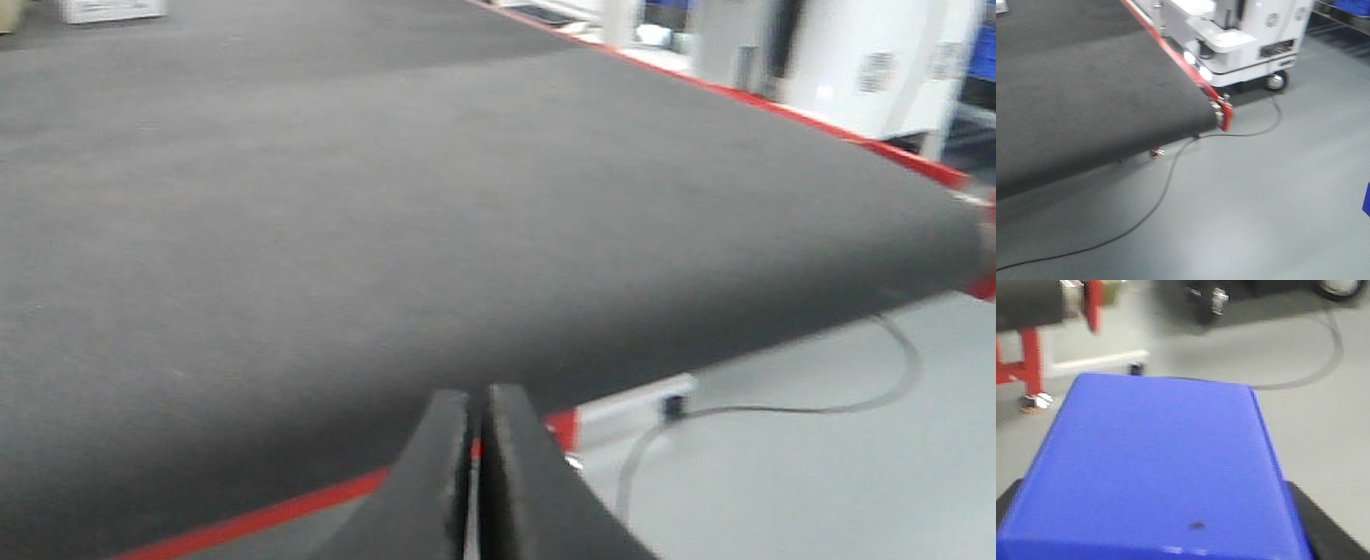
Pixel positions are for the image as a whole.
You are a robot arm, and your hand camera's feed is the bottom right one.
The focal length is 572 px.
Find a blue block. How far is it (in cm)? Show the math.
Pixel: (1155, 502)
Edges: (1001, 524), (1302, 524)
Span in pixels = 1302 - 1001 = 301 px
Actual span ≈ 4.7 cm
Distance from the camera = focal length · actual span / span in pixels = 572 · 4.7 / 301 = 8.9 cm
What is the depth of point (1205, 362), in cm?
174.7
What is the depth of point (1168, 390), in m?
0.138
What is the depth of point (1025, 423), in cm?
151.2
